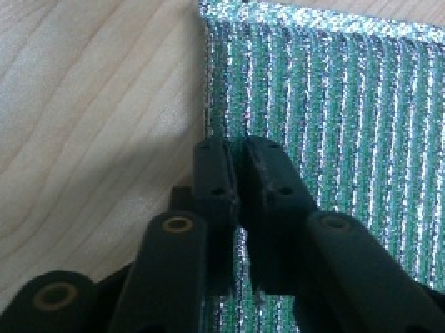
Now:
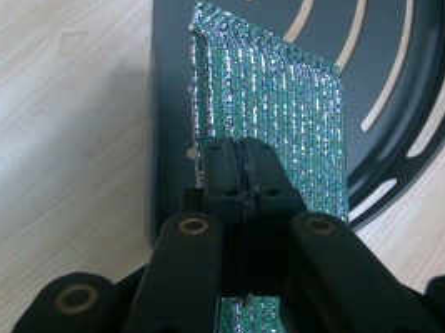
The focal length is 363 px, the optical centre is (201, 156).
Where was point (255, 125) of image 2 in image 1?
moved
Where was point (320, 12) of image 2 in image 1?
out of view
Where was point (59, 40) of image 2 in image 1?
out of view
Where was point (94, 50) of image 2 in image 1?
out of view
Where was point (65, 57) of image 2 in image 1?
out of view
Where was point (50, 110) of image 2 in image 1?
out of view
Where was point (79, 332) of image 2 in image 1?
on the gripper
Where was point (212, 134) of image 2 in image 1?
moved
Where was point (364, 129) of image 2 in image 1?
out of view
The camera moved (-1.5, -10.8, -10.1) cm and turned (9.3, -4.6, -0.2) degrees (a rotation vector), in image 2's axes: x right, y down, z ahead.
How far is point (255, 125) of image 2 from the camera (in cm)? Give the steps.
Same point in image 1: it moved, so can't triangulate
Depth: about 13.9 cm
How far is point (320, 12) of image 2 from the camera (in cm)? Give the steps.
Same point in image 1: out of view, so can't triangulate
Depth: about 25.2 cm
